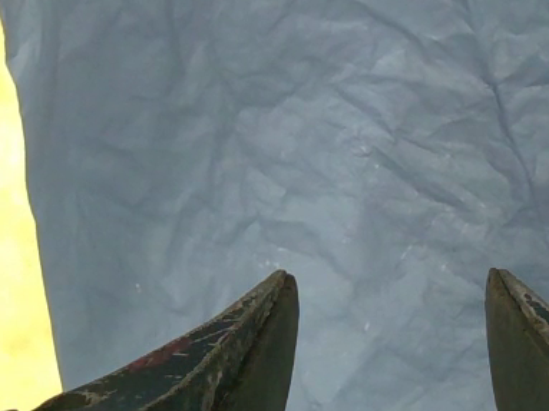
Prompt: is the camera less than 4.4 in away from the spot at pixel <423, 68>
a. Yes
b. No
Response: b.

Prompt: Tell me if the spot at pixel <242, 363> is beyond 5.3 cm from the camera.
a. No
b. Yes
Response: b.

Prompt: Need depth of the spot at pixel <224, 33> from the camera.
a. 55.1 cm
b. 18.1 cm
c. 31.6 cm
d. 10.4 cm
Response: c.

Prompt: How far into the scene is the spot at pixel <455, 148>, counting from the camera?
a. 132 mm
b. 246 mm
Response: b.

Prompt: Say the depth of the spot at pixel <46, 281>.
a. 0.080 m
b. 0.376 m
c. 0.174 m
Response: b.

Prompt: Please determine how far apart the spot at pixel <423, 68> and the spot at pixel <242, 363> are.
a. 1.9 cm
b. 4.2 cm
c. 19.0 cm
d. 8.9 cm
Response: c.

